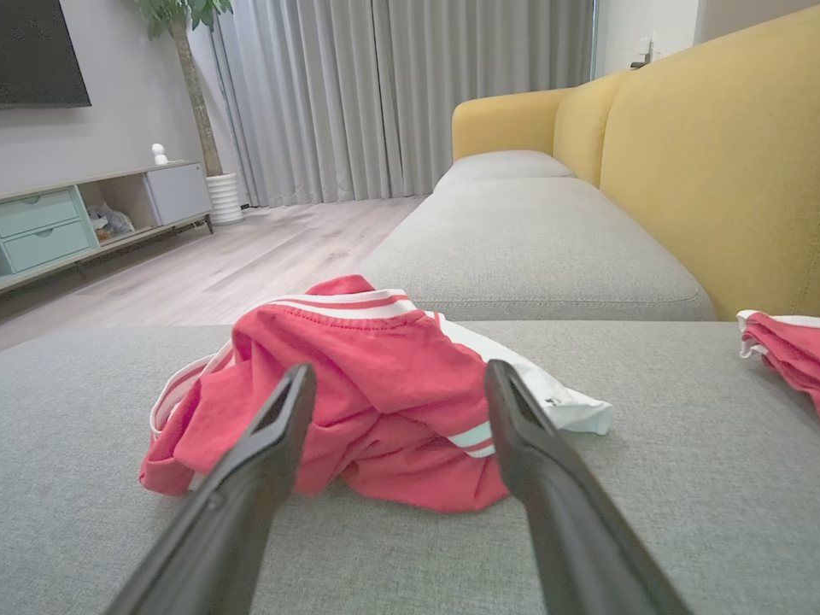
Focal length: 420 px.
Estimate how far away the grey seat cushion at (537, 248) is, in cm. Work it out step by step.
Actual span ≈ 49.1 cm
Opposite edges: (376, 248), (664, 248)
Span in the image = 664 - 376 = 288 px
Distance = focal length · actual span / span in the image = 420 · 49.1 / 288 = 71.6 cm
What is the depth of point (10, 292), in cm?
219.8
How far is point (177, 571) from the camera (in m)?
0.060
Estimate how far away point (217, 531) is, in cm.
6.5
